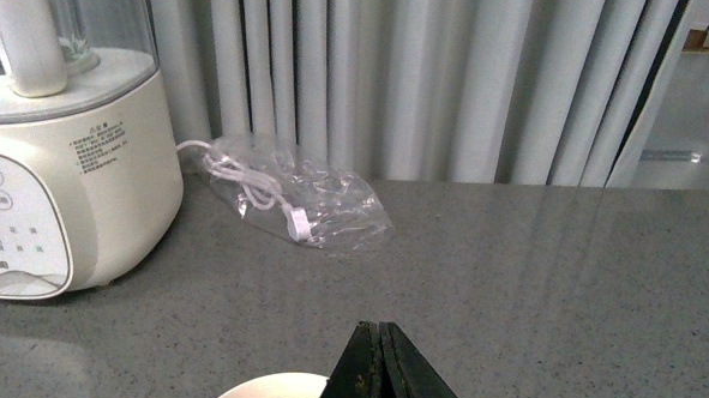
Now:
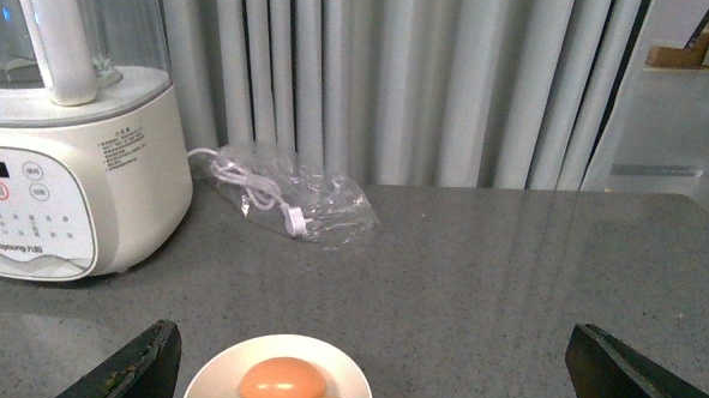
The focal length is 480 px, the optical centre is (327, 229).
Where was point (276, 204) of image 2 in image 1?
[277, 204]
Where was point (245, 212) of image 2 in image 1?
[242, 213]
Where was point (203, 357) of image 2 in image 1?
[197, 393]
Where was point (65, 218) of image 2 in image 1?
[33, 230]
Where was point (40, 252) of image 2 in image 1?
[5, 267]
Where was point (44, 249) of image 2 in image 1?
[11, 265]
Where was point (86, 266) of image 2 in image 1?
[61, 283]
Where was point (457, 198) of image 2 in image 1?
[475, 196]
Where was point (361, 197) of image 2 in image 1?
[372, 197]
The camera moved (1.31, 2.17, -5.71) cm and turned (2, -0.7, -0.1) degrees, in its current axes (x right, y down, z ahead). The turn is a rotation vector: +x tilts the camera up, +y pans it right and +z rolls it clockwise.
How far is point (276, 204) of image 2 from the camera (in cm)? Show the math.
Same point in image 1: (277, 204)
Lens distortion: small
With the camera's turn undone = (277, 204) rotated by (-2, 0.7, 0.1) degrees = (283, 221)
Shift in y = 221 − 204 = 17 px
Pixels from centre = 221 − 229 = -8 px
Depth = (focal length × move down − pixels from centre × move ahead) / shift = (480 × 2.17 − (-8) × (-5.71)) / 17 = (1041.6 − 45.68) / 17 = 995.92 / 17 = 58.6 cm
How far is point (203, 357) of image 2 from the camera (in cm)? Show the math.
Same point in image 1: (197, 393)
Lens distortion: small
With the camera's turn undone = (197, 393) rotated by (-2, 0.7, 0.1) degrees = (201, 411)
Shift in y = 411 − 357 = 54 px
Pixels from centre = 411 − 229 = 182 px
Depth = (focal length × move down − pixels from centre × move ahead) / shift = (480 × 2.17 − 182 × (-5.71)) / 54 = (1041.6 − (-1039.22)) / 54 = 2080.82 / 54 = 38.5 cm
